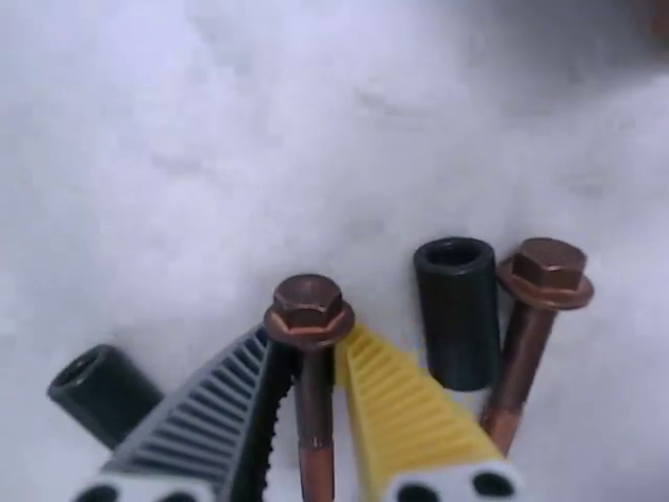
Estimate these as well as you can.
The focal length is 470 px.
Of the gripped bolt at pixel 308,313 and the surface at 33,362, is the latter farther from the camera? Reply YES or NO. YES
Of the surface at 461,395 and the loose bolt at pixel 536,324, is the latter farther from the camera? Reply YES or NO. NO
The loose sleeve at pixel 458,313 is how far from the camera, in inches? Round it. Estimated at 4 inches.
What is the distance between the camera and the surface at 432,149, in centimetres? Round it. That's 10 centimetres.
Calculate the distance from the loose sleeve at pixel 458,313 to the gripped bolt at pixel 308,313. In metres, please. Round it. Best guess: 0.03 metres.
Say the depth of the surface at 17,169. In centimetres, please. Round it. Around 11 centimetres.
